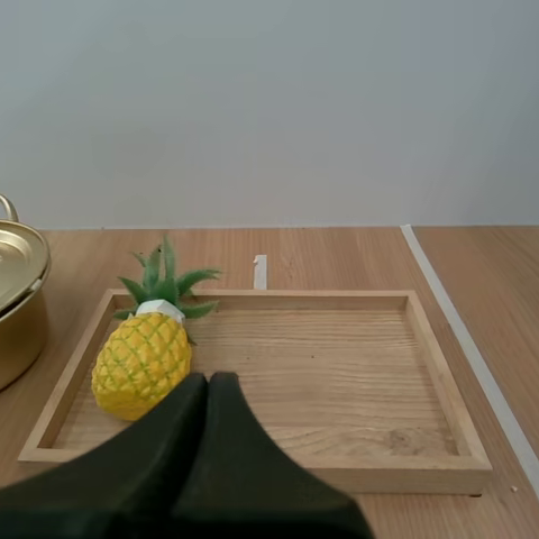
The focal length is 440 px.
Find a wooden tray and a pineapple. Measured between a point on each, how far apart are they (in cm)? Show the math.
Wooden tray: pixel (348, 382), depth ≈ 30.2 cm
Pineapple: pixel (143, 359), depth ≈ 24.8 cm
Gap in the image plane ≈ 13.1 cm
Depth gap = 30.2 − 24.8 = 5.4 cm
Straight-line distance = √(gap in the image plane² + depth gap²) = √(13.1² + 5.4²) = 14.2 cm
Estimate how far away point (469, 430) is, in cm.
24.9
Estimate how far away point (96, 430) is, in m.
0.274
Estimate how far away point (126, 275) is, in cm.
42.9
